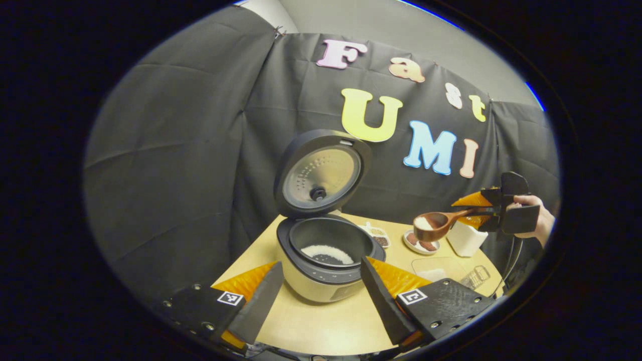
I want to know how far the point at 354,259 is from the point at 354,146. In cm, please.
~35.2 centimetres
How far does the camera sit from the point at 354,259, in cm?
It's 41.2 centimetres away.
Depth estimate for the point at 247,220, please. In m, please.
It's roughly 0.935 metres from the lens.
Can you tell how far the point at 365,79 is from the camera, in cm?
About 70.2 centimetres.
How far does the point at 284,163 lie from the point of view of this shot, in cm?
Depth: 30.4 centimetres.
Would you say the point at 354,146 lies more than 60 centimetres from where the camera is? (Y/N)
N
